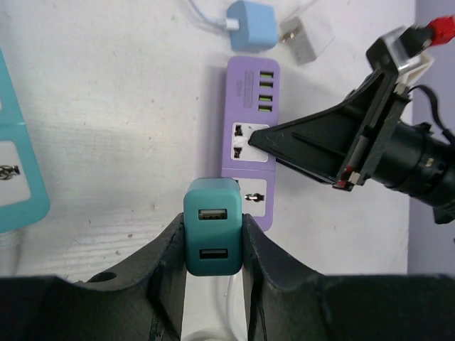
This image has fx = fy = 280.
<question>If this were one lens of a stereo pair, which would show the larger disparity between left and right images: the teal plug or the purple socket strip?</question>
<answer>the teal plug</answer>
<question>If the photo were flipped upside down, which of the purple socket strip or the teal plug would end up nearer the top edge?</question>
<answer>the teal plug</answer>
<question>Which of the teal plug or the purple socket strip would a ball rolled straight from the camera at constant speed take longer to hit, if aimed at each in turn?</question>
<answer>the purple socket strip</answer>
